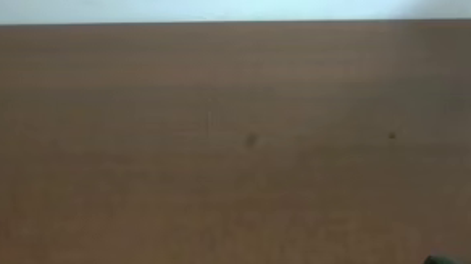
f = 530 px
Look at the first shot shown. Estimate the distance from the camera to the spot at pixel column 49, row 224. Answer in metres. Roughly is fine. 0.33
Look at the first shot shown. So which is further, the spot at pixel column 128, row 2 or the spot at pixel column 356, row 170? spot at pixel column 128, row 2
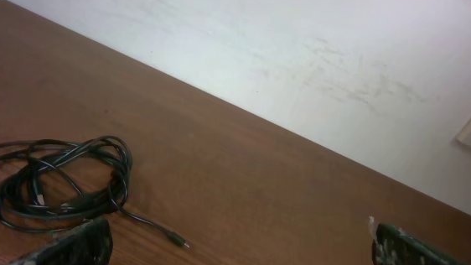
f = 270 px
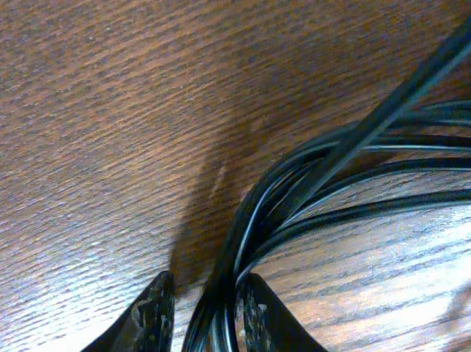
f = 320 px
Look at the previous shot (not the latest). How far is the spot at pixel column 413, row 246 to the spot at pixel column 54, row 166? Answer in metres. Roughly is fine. 0.34
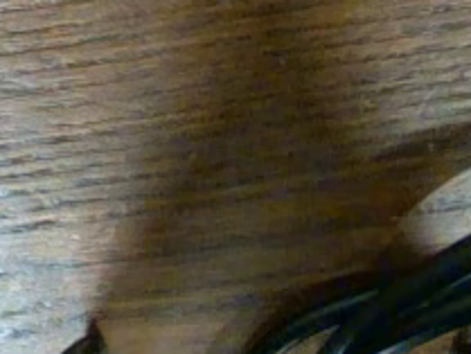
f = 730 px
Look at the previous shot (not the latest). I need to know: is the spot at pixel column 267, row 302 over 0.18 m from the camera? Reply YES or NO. NO
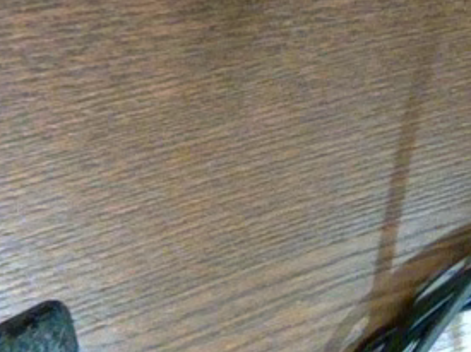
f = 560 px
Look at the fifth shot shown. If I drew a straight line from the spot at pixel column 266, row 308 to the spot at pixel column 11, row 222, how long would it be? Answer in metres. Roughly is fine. 0.07
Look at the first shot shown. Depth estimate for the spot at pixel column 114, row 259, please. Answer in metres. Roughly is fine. 0.31
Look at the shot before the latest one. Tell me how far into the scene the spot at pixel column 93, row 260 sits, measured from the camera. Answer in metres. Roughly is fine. 0.09
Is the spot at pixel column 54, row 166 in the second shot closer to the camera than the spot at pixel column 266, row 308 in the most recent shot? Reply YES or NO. NO
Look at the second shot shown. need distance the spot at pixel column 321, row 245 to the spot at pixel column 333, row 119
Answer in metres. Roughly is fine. 0.32
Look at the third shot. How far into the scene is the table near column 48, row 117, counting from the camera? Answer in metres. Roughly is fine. 0.09
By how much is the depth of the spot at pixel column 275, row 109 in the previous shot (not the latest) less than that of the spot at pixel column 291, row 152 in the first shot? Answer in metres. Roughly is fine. 0.34
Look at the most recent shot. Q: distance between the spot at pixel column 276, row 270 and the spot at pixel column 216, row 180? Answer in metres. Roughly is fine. 0.03
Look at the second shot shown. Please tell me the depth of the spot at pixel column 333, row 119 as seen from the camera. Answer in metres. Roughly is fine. 0.59
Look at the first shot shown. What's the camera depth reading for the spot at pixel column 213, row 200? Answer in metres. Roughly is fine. 0.37
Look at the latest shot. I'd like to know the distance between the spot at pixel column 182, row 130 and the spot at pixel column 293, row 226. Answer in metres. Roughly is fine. 0.04
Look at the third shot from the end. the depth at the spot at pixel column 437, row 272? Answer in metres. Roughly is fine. 0.10
